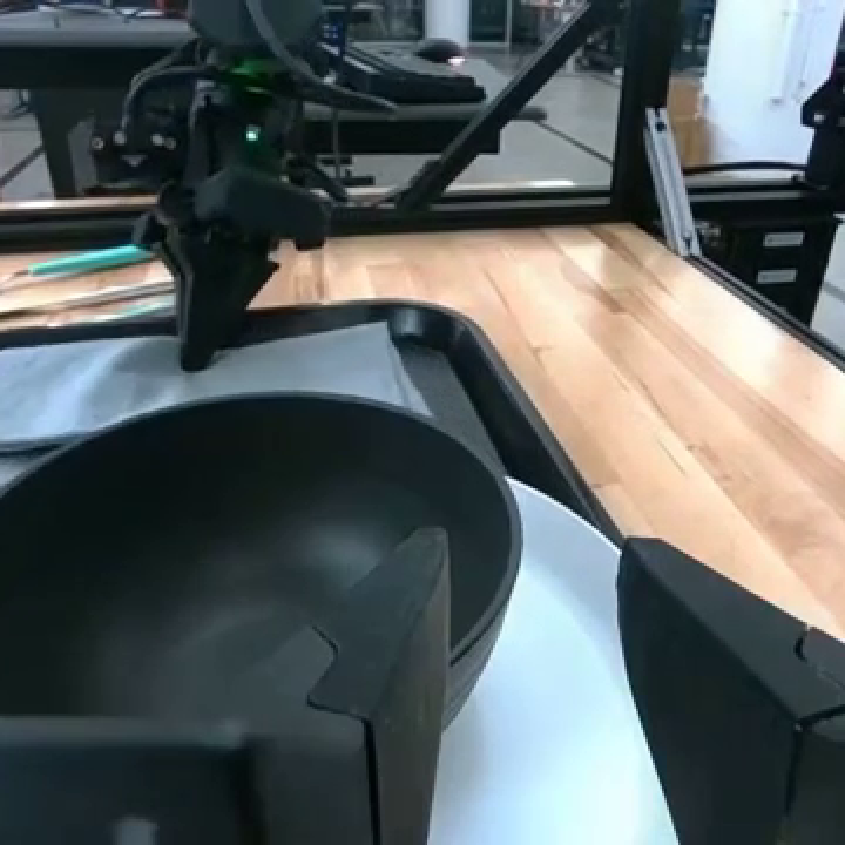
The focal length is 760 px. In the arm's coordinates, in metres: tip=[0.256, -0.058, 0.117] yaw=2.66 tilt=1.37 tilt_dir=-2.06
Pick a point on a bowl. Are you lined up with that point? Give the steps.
Bowl: pixel (205, 564)
Where the gripper would land if it went straight down: below the image
Offset right in the image ≈ -0.102 m
Offset up in the image ≈ 0.127 m
Image right, in the arm's axes = (cos(yaw), sin(yaw)) = (cos(2.66), sin(2.66)) = (-0.886, 0.463)
Image up, in the arm's axes = (-sin(yaw), cos(yaw)) = (-0.463, -0.886)
Move = offset right · image right + offset up · image up = -0.102 · (-0.886, 0.463) + 0.127 · (-0.463, -0.886) = (0.032, -0.160) m
New position = tip + move = (0.256, -0.058) + (0.032, -0.160) = (0.288, -0.218) m
Length of the move = √(0.032² + (-0.160)²) = 0.163 m
Lined up (within 0.02 m)? 0.163 ≥ 0.02, so no
